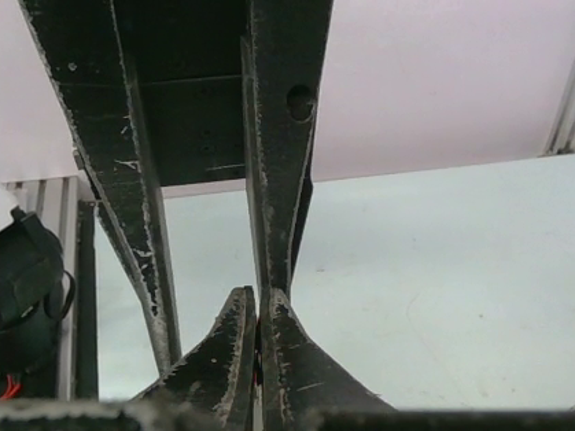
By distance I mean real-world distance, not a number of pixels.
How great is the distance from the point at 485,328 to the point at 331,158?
363 millimetres

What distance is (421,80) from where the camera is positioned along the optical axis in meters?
0.824

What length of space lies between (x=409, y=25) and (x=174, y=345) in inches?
27.40

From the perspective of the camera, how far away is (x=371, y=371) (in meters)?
0.535

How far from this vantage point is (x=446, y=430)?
34mm

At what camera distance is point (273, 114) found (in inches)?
5.95

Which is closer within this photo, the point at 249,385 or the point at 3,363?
the point at 249,385

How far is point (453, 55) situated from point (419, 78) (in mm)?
54

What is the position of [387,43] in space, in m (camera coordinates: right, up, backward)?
(0.128, 0.223, -0.777)

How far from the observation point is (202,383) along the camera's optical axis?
0.084 meters

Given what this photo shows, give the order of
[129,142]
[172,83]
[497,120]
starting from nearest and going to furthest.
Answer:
[129,142] → [172,83] → [497,120]

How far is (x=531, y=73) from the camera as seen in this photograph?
861 mm

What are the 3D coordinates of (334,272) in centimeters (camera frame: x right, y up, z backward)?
(5.0, -6.2, -64.4)

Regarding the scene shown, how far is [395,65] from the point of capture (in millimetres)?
800

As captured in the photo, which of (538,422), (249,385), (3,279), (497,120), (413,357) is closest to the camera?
(538,422)

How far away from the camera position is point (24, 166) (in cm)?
75.2

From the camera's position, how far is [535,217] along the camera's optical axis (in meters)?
0.747

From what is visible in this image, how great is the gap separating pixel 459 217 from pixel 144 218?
2.088 feet

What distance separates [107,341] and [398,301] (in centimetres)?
29.3

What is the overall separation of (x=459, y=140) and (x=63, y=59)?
829 mm

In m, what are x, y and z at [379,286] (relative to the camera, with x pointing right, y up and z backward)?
(0.096, -0.075, -0.628)

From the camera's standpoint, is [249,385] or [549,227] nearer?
[249,385]

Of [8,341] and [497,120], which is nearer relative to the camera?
[8,341]
